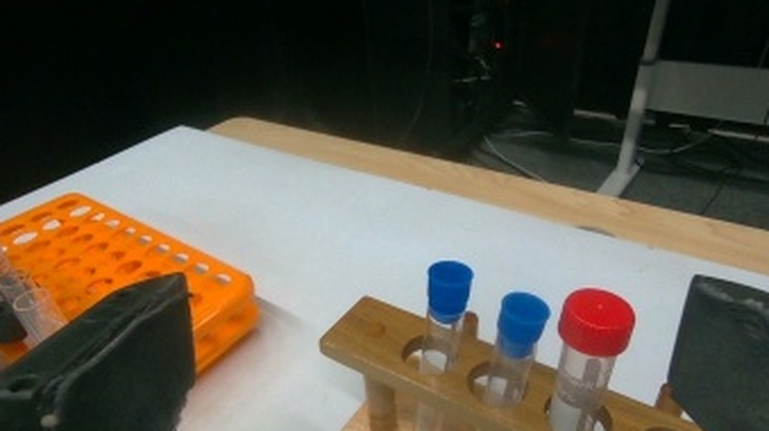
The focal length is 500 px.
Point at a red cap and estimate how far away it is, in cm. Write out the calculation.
Position in the image: (595, 323)
Endpoints: (586, 352), (607, 291)
Size in pixels = sqrt((607 - 586)^2 + (352 - 291)^2) = 65 px
Real size: about 2.0 cm
Depth = focal length * real size / size in pixels = 500 * 2.0 / 65 = 15.4 cm
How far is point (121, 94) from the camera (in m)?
1.222
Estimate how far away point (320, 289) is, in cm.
37.4
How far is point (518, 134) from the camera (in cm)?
205.5
